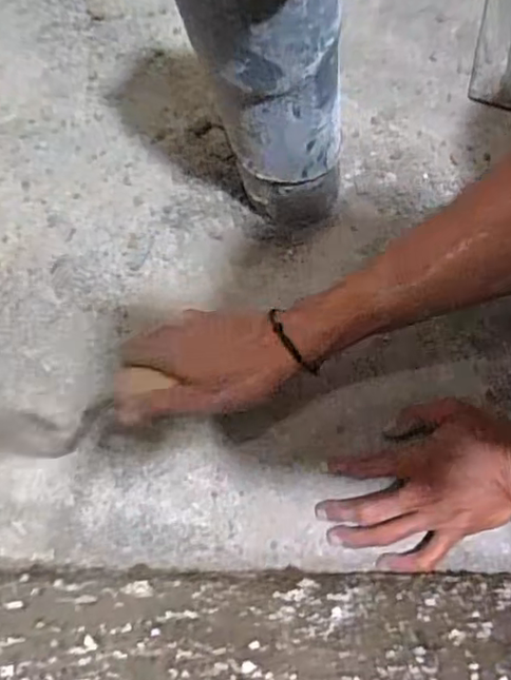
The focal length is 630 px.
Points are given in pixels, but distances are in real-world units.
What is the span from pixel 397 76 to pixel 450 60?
0.181ft

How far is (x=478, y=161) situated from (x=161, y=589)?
1.511 feet

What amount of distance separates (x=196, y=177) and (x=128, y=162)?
7.0 centimetres

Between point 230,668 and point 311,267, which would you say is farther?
point 311,267

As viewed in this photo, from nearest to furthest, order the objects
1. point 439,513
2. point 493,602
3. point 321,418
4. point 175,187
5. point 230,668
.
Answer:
1. point 230,668
2. point 493,602
3. point 439,513
4. point 321,418
5. point 175,187

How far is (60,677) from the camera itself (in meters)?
0.282

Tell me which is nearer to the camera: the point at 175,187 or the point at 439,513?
the point at 439,513

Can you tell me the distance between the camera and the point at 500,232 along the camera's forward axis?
1.196 ft

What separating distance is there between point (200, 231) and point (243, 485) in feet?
0.776

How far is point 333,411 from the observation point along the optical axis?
22.11 inches

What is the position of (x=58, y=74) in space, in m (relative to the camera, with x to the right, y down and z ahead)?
(-0.194, -0.270, 0.664)

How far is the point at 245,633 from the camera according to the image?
352mm

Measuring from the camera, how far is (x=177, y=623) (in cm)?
36.9

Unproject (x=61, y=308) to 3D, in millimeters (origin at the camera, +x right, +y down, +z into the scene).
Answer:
(-172, -30, 609)

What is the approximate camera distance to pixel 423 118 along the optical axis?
595mm

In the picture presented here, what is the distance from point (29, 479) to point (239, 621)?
28.3cm

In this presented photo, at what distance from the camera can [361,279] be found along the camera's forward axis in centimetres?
40.1

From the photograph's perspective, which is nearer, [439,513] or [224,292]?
[439,513]

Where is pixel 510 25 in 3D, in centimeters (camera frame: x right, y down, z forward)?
(25.5, -31.5, 59.0)

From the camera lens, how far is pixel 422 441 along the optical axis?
0.504m

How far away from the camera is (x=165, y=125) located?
0.635 metres

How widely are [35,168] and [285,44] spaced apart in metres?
0.381

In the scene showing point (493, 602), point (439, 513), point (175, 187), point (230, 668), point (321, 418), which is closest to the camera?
point (230, 668)
